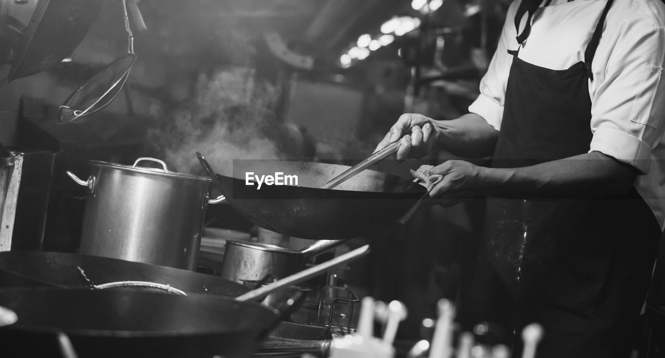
**How far does the stock pot rim @ (146, 171) extend at its longest? A rough figure will do. Tell me briefly.**
close to 0.2 metres

**the depth at the stock pot rim @ (146, 171)? A rough figure will do. Tell me briefly.**
About 1.6 metres from the camera.

